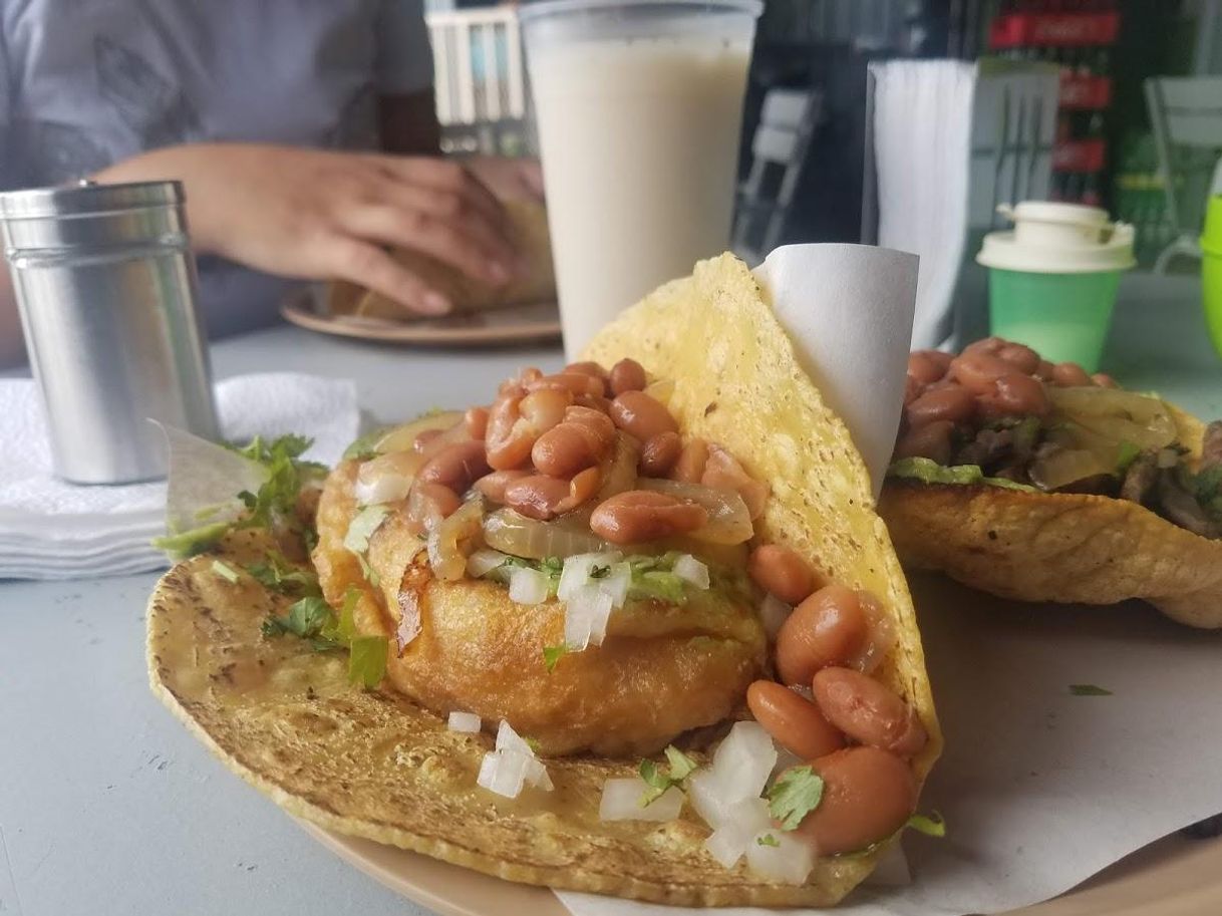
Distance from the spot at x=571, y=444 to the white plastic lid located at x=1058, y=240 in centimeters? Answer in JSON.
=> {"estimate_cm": 31.9}
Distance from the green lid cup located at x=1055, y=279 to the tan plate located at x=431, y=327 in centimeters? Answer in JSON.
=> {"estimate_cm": 35.0}
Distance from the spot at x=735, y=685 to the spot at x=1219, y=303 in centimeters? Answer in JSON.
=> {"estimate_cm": 38.4}
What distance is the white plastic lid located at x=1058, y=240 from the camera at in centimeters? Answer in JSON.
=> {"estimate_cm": 63.2}
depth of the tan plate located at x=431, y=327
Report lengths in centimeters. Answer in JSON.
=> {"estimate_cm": 80.6}
